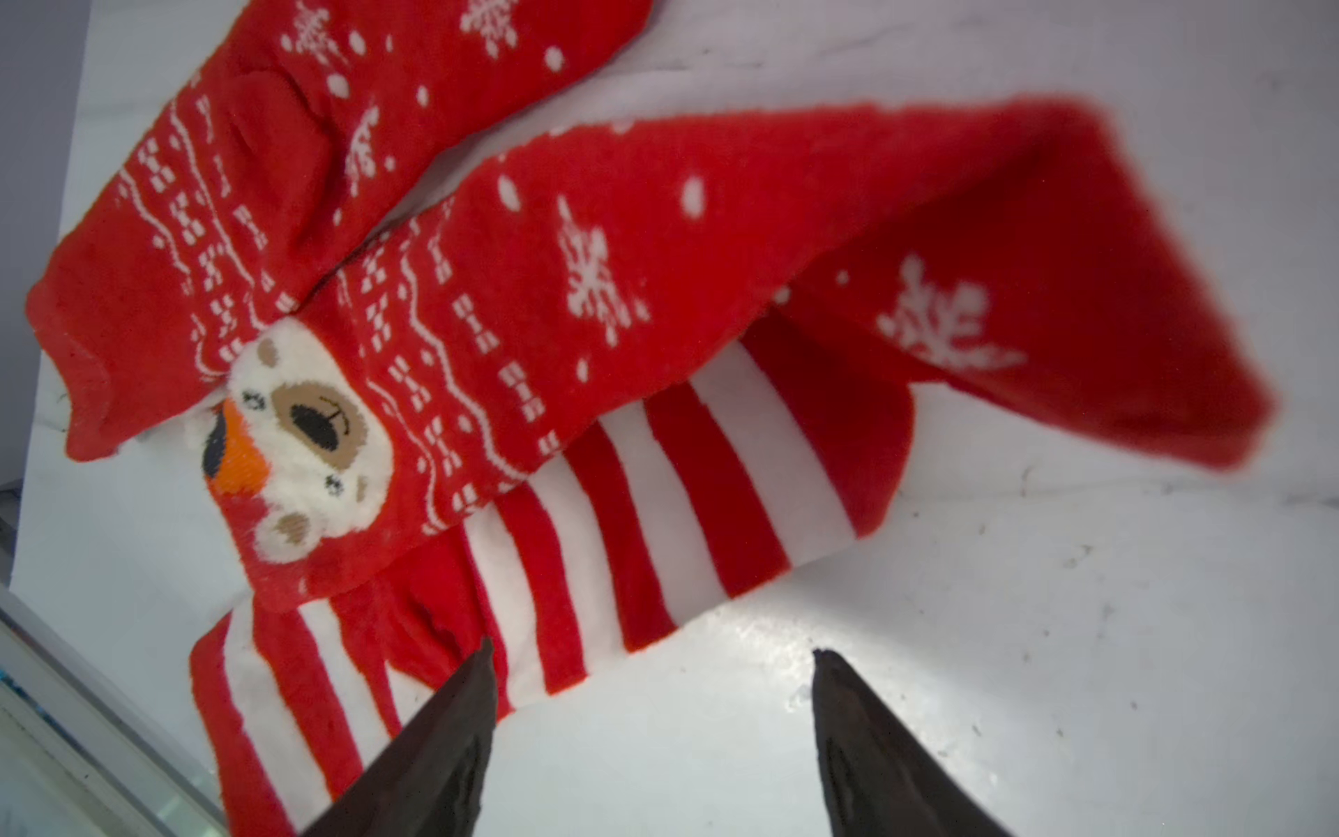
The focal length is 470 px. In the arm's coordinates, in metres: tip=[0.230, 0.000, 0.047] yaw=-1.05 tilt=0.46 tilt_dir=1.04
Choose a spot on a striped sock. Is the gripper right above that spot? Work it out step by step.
Striped sock: pixel (653, 507)
Spot straight below the gripper: (675, 636)
Gap right in the picture ≈ -0.006 m
Gap up in the picture ≈ 0.028 m
Picture right, in the arm's axes = (cos(yaw), sin(yaw)) = (cos(-1.05), sin(-1.05)) = (0.498, -0.867)
Picture up, in the arm's axes = (-sin(yaw), cos(yaw)) = (0.867, 0.498)
Move = gap right × picture right + gap up × picture up = -0.006 × (0.498, -0.867) + 0.028 × (0.867, 0.498) = (0.021, 0.019) m
New position = tip + move = (0.230, 0.000) + (0.021, 0.019) = (0.251, 0.019) m
Distance to move = √(0.021² + 0.019²) = 0.028 m
Lined up (within 0.02 m)? 0.028 ≥ 0.02, so no
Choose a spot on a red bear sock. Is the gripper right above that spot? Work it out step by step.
Red bear sock: pixel (580, 291)
Spot straight below the gripper: (675, 636)
Gap right in the picture ≈ -0.013 m
Gap up in the picture ≈ 0.071 m
Picture right, in the arm's axes = (cos(yaw), sin(yaw)) = (cos(-1.05), sin(-1.05)) = (0.498, -0.867)
Picture up, in the arm's axes = (-sin(yaw), cos(yaw)) = (0.867, 0.498)
Move = gap right × picture right + gap up × picture up = -0.013 × (0.498, -0.867) + 0.071 × (0.867, 0.498) = (0.055, 0.047) m
New position = tip + move = (0.230, 0.000) + (0.055, 0.047) = (0.285, 0.047) m
Distance to move = √(0.055² + 0.047²) = 0.072 m
Lined up (within 0.02 m)? 0.072 ≥ 0.02, so no
